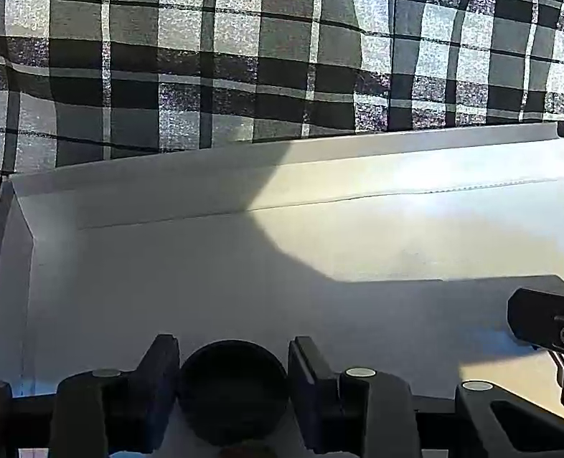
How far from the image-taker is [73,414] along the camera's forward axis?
80 mm

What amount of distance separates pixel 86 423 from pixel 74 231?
13.6 centimetres

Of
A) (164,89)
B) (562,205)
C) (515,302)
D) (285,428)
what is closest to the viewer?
(285,428)

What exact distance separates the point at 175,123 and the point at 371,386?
0.508 feet

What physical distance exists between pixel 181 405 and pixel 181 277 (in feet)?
0.180

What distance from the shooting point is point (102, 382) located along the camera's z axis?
0.095 m

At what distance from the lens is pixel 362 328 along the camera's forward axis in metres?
0.184

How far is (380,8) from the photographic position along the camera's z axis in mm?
217

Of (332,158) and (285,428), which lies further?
(332,158)

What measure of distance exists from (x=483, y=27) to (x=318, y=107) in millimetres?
95

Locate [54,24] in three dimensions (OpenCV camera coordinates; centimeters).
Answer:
(-8.8, -8.1, 18.7)

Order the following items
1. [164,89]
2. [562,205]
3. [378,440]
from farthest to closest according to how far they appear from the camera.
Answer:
[562,205] → [164,89] → [378,440]

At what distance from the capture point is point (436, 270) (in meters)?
0.206

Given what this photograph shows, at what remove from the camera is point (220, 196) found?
20.8 cm

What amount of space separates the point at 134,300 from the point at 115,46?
0.100m

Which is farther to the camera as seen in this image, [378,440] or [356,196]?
[356,196]

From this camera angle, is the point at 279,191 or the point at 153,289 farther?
the point at 279,191

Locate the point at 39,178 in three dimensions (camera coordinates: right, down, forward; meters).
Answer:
(-0.089, -0.019, 0.183)

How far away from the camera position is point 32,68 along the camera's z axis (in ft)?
0.632

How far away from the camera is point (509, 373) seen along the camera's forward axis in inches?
6.92

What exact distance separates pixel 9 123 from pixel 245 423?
0.157 metres

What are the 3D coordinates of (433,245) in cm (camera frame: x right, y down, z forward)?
(6.2, 0.7, 21.5)

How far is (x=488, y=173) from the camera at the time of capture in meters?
0.239
